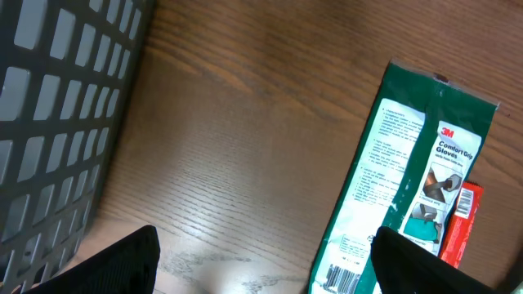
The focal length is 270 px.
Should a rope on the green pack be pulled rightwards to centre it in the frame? No
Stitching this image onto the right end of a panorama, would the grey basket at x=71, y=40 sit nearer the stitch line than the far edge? Yes
